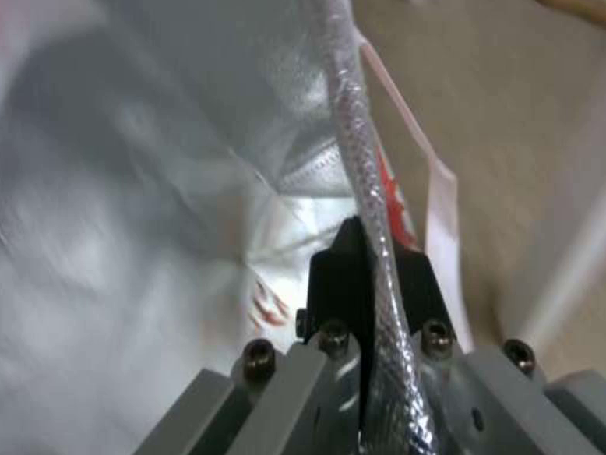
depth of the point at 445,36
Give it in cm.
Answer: 66 cm.
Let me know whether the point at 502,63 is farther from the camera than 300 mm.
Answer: Yes.
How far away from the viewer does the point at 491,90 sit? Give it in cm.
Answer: 58 cm.
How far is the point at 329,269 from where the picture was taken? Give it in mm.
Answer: 113 mm.
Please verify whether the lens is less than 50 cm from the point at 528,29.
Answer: No.
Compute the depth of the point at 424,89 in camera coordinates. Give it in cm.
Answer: 60 cm.
